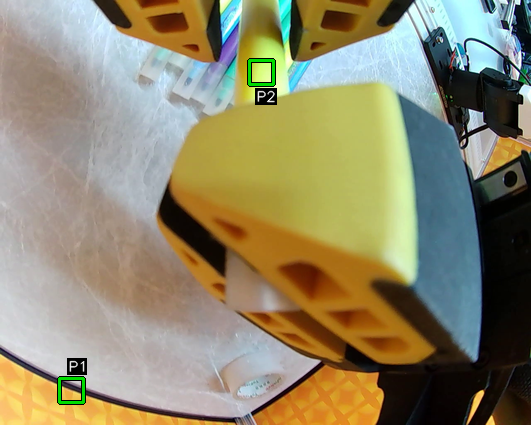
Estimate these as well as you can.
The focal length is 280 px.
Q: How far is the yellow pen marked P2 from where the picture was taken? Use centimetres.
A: 7.4
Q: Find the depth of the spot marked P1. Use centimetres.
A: 27.3
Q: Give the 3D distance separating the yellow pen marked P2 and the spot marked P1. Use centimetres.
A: 51.3
